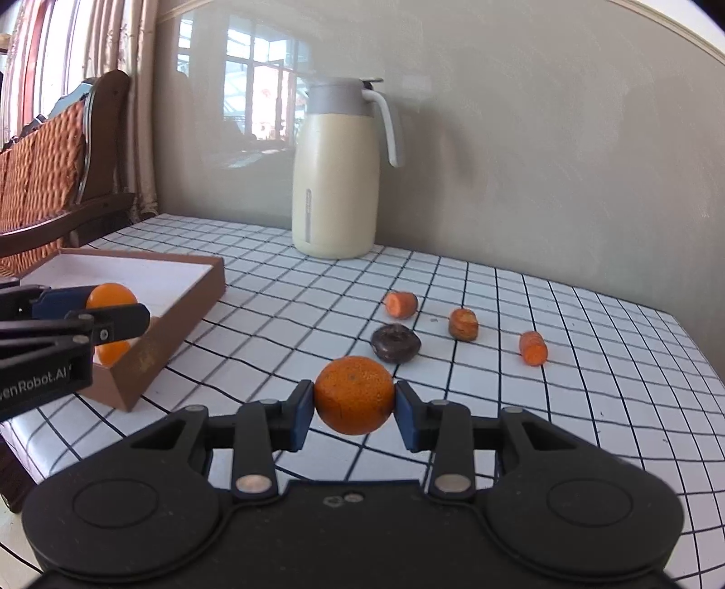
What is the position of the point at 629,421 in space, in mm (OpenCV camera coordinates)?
(259, 106, 226)

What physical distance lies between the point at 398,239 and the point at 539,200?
26.1 cm

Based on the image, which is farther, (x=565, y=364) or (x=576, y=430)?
(x=565, y=364)

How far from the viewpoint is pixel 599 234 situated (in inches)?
18.02

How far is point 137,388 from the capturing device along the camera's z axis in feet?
0.750

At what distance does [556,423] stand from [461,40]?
55.9 cm

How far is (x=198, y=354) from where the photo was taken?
0.291 metres

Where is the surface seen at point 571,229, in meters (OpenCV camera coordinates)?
(0.366, -0.133, 0.476)

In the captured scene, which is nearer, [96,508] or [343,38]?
[96,508]

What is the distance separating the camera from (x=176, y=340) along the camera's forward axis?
0.956ft

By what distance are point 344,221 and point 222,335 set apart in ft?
0.815

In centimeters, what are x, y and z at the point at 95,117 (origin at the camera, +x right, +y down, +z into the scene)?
(-61.6, -45.5, 52.6)

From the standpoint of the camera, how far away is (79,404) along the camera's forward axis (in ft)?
0.685

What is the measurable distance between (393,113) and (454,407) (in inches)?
16.75

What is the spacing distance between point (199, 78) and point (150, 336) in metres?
0.670

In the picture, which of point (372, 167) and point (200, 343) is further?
point (372, 167)

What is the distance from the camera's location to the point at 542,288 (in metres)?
0.468

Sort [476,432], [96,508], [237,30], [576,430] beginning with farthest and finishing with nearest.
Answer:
1. [237,30]
2. [576,430]
3. [476,432]
4. [96,508]

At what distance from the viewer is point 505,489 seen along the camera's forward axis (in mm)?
53

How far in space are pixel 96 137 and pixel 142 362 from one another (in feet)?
2.344

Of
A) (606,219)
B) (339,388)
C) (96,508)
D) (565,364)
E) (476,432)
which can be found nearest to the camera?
(96,508)

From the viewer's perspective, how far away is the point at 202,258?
376mm

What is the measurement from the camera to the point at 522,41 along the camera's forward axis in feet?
1.199
